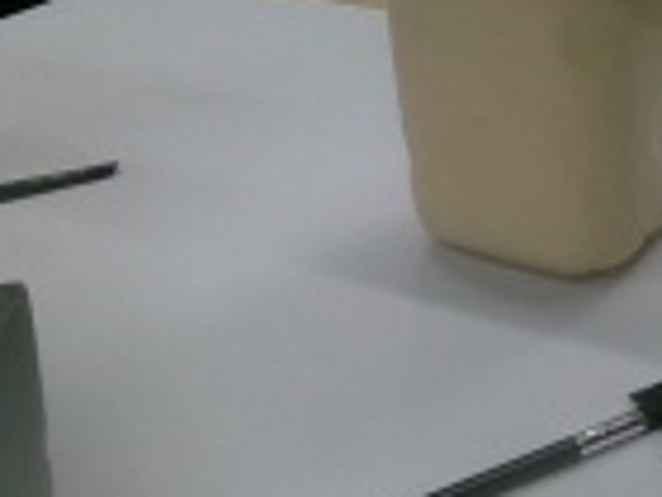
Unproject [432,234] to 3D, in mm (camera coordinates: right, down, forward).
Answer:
(38, -5, 370)

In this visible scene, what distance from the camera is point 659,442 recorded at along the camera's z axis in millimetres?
257

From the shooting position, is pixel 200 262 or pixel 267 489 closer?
pixel 267 489

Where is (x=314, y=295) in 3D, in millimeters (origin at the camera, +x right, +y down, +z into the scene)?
(-4, 16, 346)

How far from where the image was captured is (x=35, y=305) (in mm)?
371

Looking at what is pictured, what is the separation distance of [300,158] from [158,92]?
5.11 inches

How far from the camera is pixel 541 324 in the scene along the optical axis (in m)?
0.311

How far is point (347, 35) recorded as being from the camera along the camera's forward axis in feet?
1.903

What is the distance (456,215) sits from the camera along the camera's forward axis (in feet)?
1.120

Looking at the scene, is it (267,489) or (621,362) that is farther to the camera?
(621,362)

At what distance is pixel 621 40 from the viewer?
0.939 feet

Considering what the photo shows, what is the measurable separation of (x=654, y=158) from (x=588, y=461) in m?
0.109

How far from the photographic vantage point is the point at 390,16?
0.318m

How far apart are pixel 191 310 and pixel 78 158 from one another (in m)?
0.155

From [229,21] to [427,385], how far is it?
0.392 metres

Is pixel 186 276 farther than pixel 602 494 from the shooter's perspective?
Yes

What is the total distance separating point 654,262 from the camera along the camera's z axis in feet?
1.084
